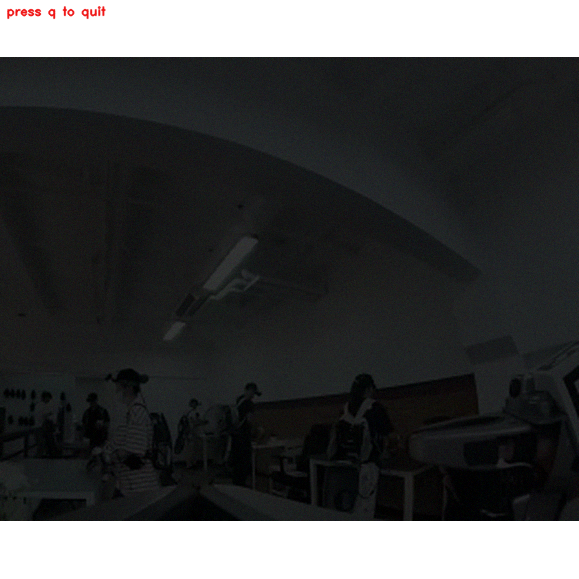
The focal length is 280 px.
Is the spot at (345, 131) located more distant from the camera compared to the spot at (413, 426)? no
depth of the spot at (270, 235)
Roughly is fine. 3.1 m
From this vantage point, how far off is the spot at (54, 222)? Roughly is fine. 2.8 m
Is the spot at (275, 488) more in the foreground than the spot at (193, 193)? no
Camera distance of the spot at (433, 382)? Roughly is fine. 2.8 m
